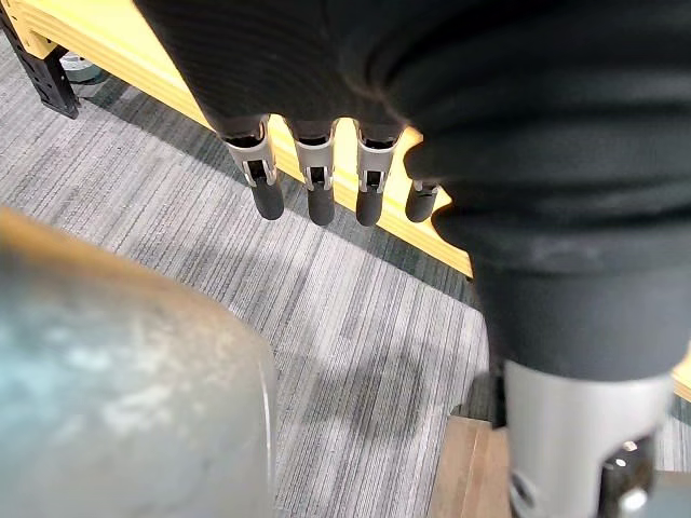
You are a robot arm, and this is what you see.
z offset point (455, 339) from point (235, 122) = 59cm
